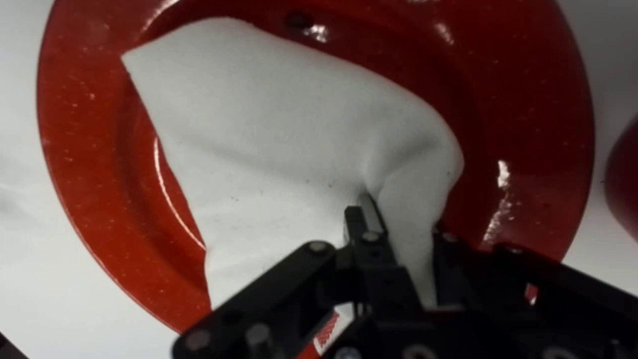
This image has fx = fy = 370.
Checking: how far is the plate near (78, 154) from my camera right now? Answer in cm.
approx. 19.2 cm

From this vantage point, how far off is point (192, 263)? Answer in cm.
approx. 23.0 cm

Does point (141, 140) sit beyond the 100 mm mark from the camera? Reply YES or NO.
YES

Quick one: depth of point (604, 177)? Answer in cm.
approx. 18.0 cm

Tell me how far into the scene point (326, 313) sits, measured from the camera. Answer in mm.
approx. 122 mm

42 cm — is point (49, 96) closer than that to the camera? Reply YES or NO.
YES

